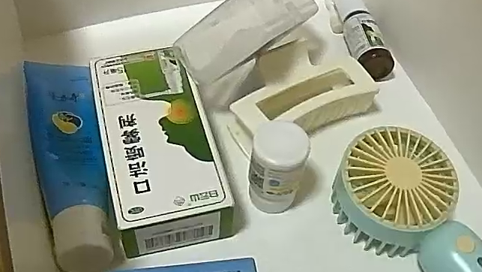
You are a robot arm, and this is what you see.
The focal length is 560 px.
The blue tube: which way does the small white bottle at (275, 168) have to move to get there, right or left?
Left.
Which side of the blue tube is the green medicine box at (162, 152) on in the image, left or right?
Right.
Is the small white bottle at (275, 168) thinner than 1.4 centimeters in width? (Y/N)
N.
Toward the green medicine box at (162, 152) in the image: is the dark dropper bottle at (363, 32) moved up or down?
Down.
In terms of the image's left and right, which way does the mint hand fan go to reach the green medicine box at (162, 152)?
Left.
